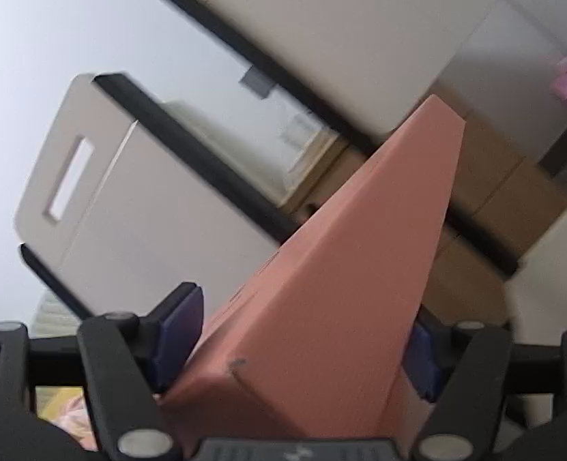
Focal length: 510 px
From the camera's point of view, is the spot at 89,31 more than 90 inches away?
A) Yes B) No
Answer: B) No
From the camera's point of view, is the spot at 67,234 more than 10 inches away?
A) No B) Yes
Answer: B) Yes
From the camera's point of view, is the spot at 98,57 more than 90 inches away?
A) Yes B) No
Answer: B) No
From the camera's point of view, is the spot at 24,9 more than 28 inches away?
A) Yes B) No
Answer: A) Yes
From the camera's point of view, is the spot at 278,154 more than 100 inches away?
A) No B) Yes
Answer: A) No
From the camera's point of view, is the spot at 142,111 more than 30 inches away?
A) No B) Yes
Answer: A) No
